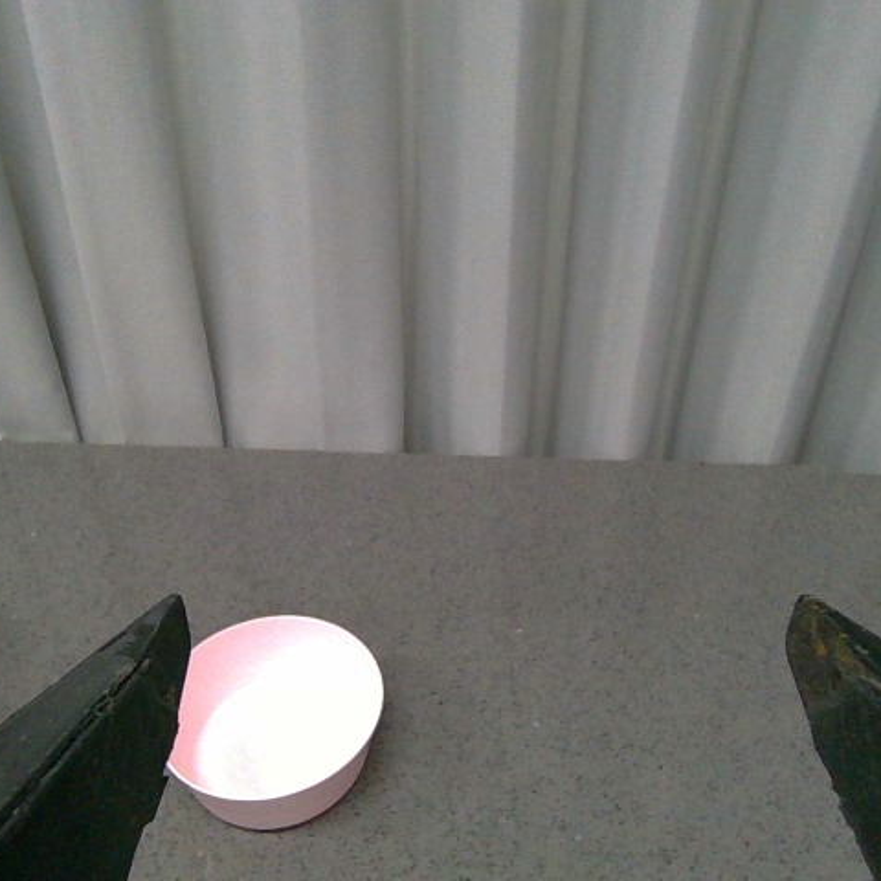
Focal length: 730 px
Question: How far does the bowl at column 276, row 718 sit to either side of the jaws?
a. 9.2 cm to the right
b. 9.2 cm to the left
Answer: b

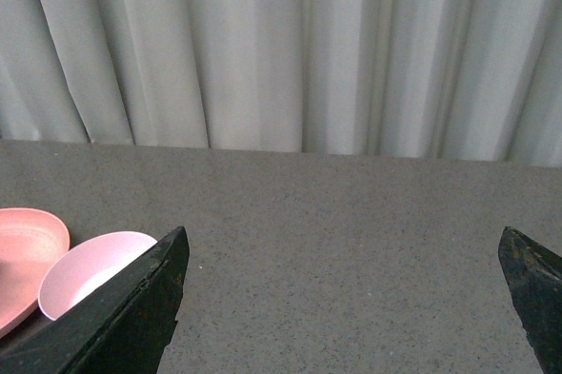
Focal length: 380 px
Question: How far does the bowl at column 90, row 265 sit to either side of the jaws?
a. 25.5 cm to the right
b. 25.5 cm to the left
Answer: b

